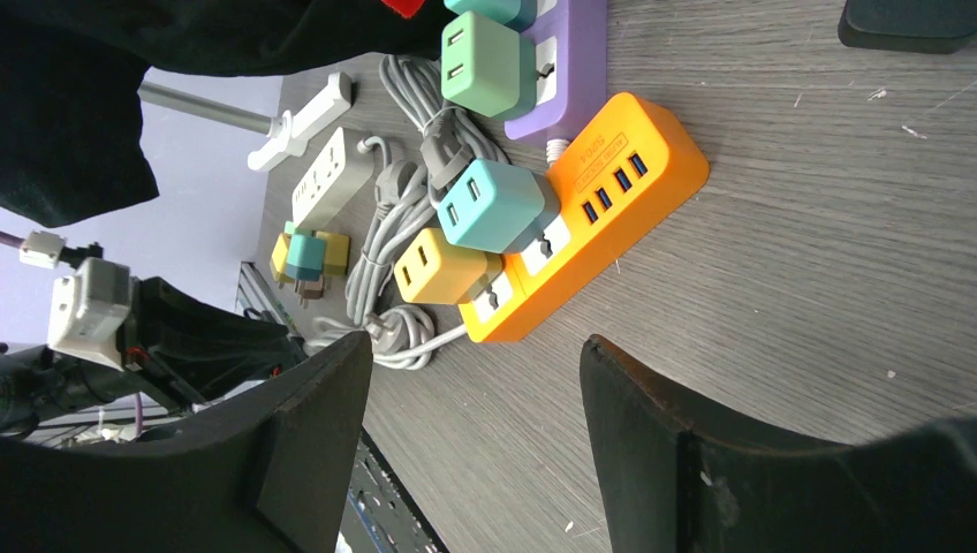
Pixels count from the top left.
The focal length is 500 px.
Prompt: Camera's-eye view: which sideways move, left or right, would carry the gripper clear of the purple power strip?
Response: Left

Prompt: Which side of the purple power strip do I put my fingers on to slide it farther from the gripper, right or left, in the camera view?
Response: Left

